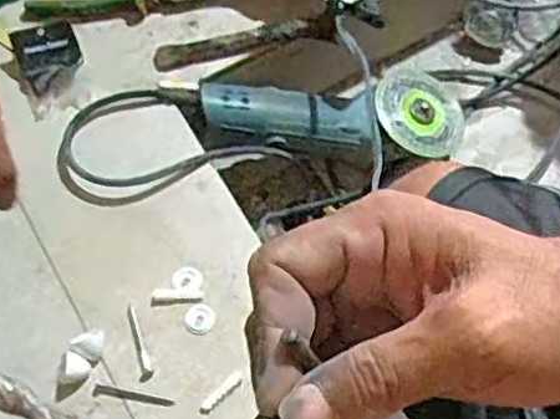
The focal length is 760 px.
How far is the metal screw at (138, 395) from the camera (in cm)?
63.8
